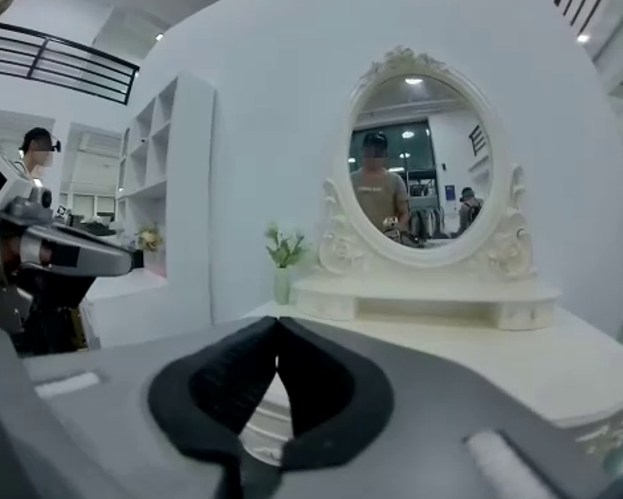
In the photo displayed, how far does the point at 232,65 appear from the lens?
33.39 inches

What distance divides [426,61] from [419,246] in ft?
2.004

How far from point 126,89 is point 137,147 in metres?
2.553

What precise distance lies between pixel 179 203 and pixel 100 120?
2.821m

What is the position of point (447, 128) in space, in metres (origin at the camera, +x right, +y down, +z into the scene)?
(0.464, -0.374, 0.538)

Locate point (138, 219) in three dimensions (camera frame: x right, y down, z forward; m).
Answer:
(-1.251, -0.180, 1.125)

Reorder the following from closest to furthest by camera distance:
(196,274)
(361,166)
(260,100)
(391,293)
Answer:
(391,293), (361,166), (260,100), (196,274)

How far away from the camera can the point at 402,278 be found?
61.6cm

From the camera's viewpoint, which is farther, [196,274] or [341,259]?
[196,274]

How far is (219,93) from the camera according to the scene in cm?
90.9

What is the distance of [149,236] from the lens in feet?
3.570

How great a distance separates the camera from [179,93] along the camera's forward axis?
0.714 meters

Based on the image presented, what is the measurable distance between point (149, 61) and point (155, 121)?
2228 millimetres

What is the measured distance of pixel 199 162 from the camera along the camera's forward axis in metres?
0.904

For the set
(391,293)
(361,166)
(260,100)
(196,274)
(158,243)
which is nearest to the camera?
(391,293)

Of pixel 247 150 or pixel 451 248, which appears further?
pixel 247 150

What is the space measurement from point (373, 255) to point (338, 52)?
84.0 centimetres

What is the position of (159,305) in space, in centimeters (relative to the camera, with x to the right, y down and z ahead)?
(-69.4, 29.1, 77.8)

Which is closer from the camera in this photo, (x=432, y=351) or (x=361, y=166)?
(x=432, y=351)

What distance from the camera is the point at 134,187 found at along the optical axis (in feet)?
3.538

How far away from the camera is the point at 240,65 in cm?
82.5

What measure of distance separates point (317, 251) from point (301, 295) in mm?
172

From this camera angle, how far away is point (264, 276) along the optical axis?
2.901 ft
